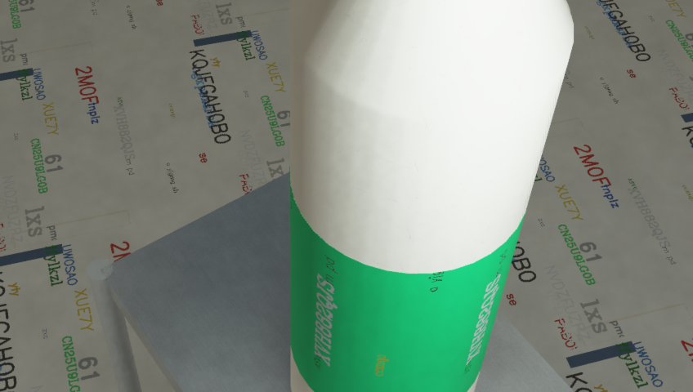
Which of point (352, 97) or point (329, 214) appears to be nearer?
point (352, 97)

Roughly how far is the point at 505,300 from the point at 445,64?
36.22 inches

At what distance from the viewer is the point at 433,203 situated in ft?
1.10

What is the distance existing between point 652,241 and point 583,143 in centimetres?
16.0

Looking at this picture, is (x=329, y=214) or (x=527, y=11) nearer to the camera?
(x=527, y=11)

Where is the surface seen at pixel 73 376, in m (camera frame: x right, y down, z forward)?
(-0.283, 0.188, 1.115)

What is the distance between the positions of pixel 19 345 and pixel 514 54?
3.086ft

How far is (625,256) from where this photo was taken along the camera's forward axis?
4.063ft

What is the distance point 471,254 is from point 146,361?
0.82 m

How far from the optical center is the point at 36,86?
136.4 cm

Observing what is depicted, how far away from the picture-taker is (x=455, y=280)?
0.38 meters

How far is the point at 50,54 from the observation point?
1400mm

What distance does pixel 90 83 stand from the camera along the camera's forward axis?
53.95 inches

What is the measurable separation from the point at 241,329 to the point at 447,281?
0.18 meters

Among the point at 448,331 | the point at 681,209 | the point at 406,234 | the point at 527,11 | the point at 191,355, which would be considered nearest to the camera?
the point at 527,11

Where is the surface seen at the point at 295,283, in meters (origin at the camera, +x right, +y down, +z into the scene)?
(-0.020, 0.035, 0.425)

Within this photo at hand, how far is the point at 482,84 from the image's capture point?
0.995ft

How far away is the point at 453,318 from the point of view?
0.40 meters

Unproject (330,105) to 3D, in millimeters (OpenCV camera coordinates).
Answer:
(-5, -27, 319)

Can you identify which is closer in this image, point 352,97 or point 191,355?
point 352,97

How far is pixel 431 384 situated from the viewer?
43.5 cm

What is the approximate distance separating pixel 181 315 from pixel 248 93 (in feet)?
2.82

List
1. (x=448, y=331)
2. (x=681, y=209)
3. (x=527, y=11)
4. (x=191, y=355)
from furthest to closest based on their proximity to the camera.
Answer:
(x=681, y=209)
(x=191, y=355)
(x=448, y=331)
(x=527, y=11)
